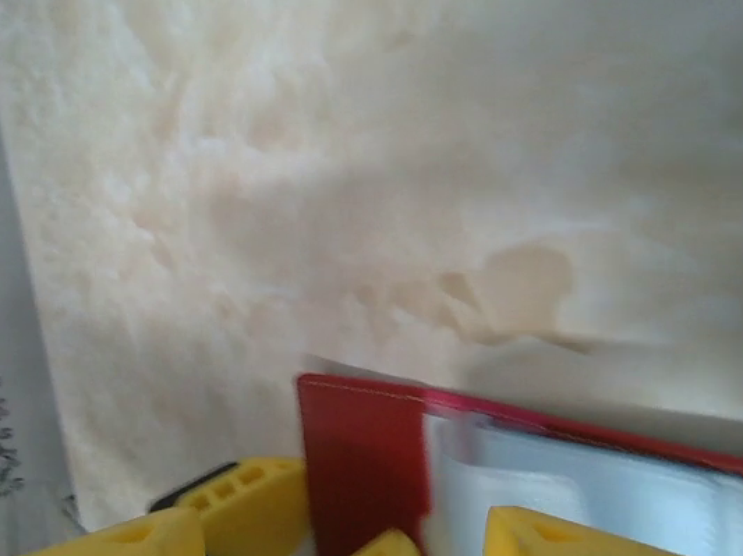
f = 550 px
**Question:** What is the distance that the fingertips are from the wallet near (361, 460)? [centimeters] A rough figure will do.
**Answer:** 10 centimeters

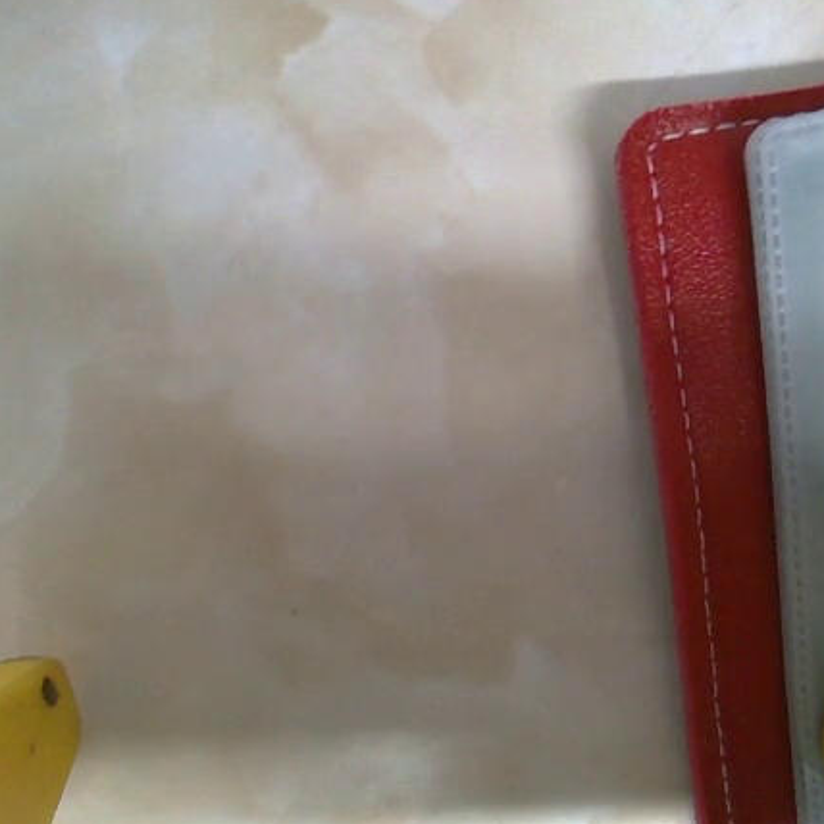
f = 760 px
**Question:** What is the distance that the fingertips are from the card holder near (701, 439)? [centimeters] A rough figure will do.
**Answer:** 4 centimeters

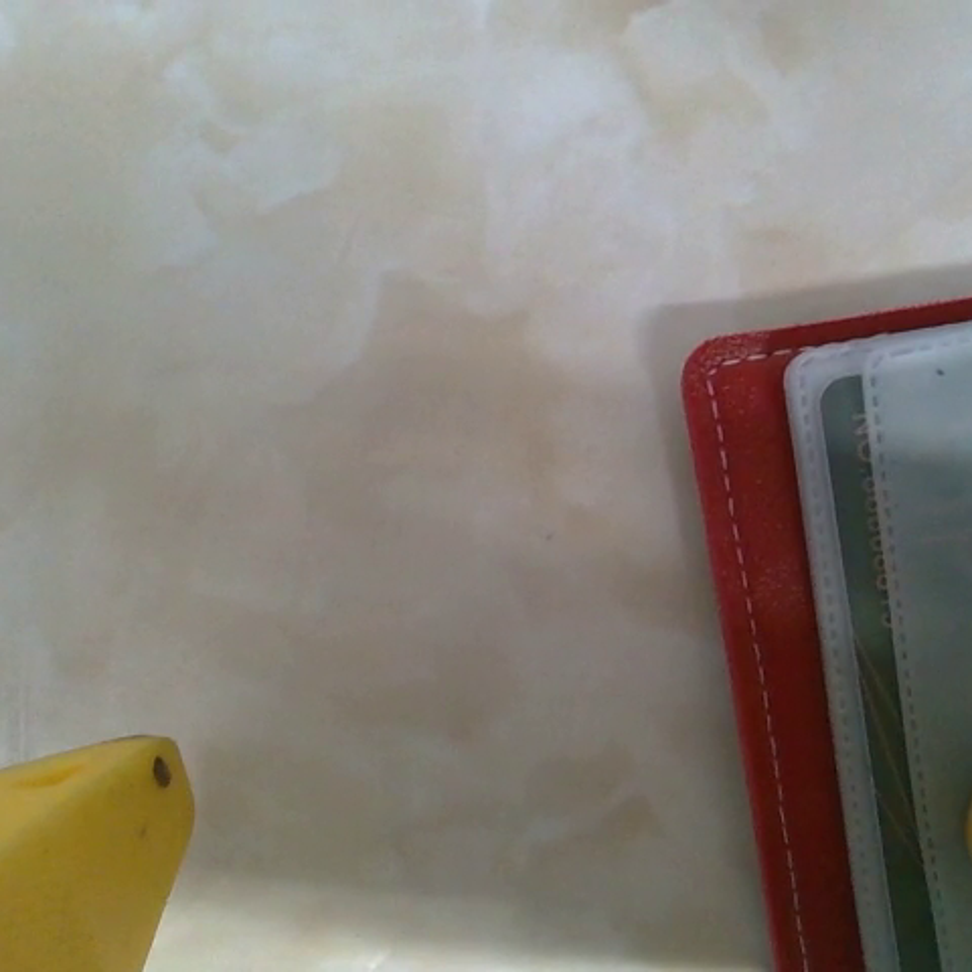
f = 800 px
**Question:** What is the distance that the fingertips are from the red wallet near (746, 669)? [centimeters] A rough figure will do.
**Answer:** 2 centimeters

